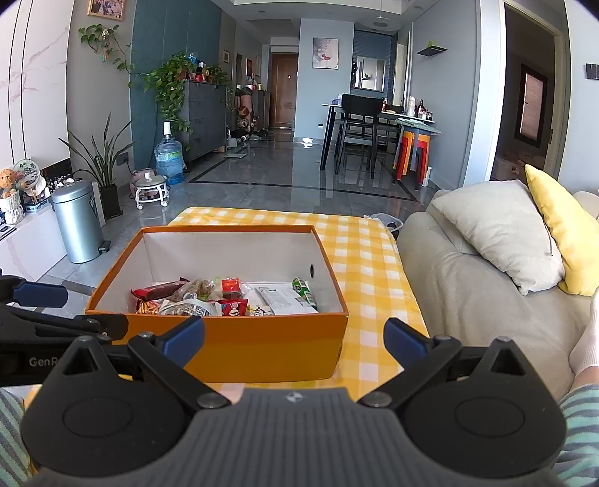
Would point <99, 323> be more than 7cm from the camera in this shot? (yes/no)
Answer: yes
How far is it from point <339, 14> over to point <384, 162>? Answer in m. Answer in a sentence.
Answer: The distance from point <339, 14> to point <384, 162> is 2.597m.
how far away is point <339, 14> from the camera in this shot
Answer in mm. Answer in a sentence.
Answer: From where the picture was taken, point <339, 14> is about 3201mm away.
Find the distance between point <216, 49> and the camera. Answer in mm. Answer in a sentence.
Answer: In camera coordinates, point <216, 49> has a depth of 3185mm.
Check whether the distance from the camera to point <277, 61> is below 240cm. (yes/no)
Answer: no
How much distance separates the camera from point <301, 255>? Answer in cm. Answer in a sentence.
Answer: The range from the camera to point <301, 255> is 48.1cm.
